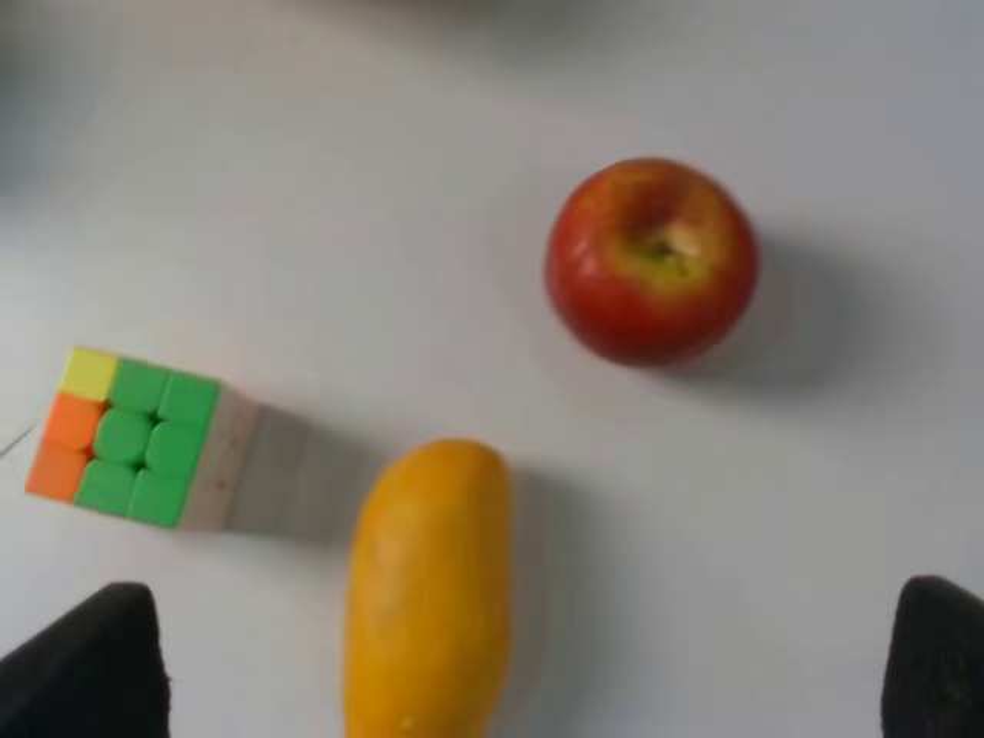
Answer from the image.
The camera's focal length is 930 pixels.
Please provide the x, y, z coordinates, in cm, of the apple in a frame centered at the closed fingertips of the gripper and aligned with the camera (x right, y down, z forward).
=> (5.7, -7.5, 24.1)
